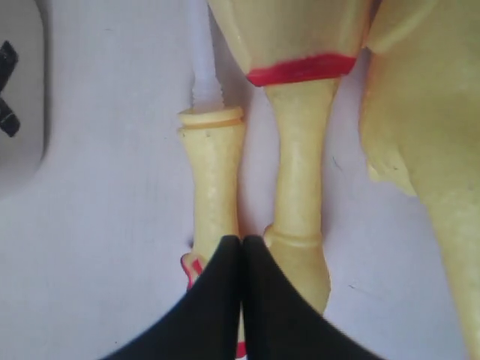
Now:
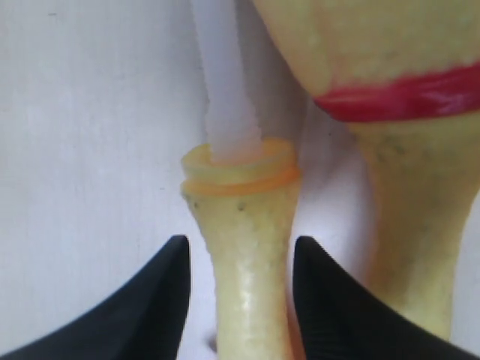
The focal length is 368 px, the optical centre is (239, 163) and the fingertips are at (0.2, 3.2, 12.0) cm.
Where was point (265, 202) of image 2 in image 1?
[221, 132]
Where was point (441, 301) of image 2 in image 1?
[310, 185]
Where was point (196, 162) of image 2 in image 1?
[185, 113]
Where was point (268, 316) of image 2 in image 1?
[223, 205]
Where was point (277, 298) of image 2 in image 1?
[229, 194]
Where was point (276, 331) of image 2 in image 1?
[228, 216]
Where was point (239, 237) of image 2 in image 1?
[206, 152]
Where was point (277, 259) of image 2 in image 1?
[229, 170]
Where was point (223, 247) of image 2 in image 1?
[198, 159]
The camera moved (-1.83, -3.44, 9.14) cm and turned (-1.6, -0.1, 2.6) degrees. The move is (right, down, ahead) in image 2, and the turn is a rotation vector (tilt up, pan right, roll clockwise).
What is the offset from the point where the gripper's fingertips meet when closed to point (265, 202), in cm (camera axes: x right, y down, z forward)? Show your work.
Same point in image 1: (221, 132)
Lens distortion: small
With the camera's turn undone = (221, 132) rotated by (1.6, 0.1, -2.6) degrees = (220, 122)
Parallax in y = 122 − 202 = -80 px
Pixels from centre = 122 − 163 = -41 px
Depth = (focal length × move down − pixels from centre × move ahead) ÷ parallax = (368 × (-3.44) − (-41) × 9.14) ÷ (-80) = (-1265.92 − (-374.74)) ÷ (-80) = -891.18 ÷ (-80) = 11.1 cm
Right of the camera = (x − centre x) × depth ÷ focal length = (265 − 239) × 11.1 ÷ 368 = 0.8 cm
Down from the camera = (y − centre y) × depth ÷ focal length = (202 − 163) × 11.1 ÷ 368 = 1.2 cm
Offset = (right, down, depth) − fingertips = (0.8, 1.2, 11.1) − (0.2, 3.2, 12.0) = (0.6, -2.0, -0.9) cm
If I closed now, would that point be between the fingertips? no
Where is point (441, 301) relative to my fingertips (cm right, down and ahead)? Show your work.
Same point in image 1: (310, 185)
Lens distortion: small
With the camera's turn undone = (310, 185) rotated by (1.6, 0.1, -2.6) degrees = (311, 171)
Parallax in x = 311 − 441 = -130 px
Pixels from centre = 311 − 239 = 72 px
Depth = (focal length × move right − pixels from centre × move ahead) ÷ parallax = (368 × (-1.83) − 72 × 9.14) ÷ (-130) = (-673.44 − 658.08) ÷ (-130) = -1331.52 ÷ (-130) = 10.2 cm
Right of the camera = (x − centre x) × depth ÷ focal length = (441 − 239) × 10.2 ÷ 368 = 5.6 cm
Down from the camera = (y − centre y) × depth ÷ focal length = (301 − 163) × 10.2 ÷ 368 = 3.8 cm
Offset = (right, down, depth) − fingertips = (5.6, 3.8, 10.2) − (0.2, 3.2, 12.0) = (5.4, 0.6, -1.8) cm
If I closed now, would that point be between the fingertips? no
